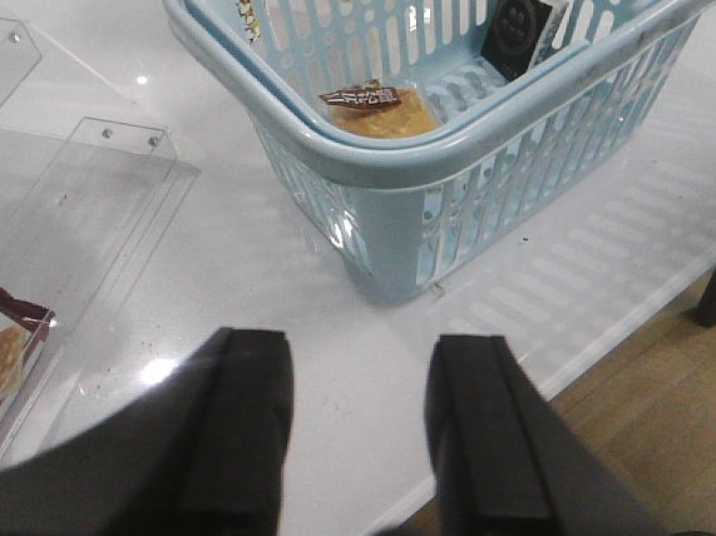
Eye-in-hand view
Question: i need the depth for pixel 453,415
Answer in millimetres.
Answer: 91

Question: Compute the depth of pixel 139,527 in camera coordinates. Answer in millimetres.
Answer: 67

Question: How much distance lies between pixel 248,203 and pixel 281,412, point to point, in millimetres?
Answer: 403

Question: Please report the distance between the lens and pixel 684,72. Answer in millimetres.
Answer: 517

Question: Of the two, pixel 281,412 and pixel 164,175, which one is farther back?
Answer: pixel 164,175

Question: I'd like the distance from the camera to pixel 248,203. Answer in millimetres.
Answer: 484

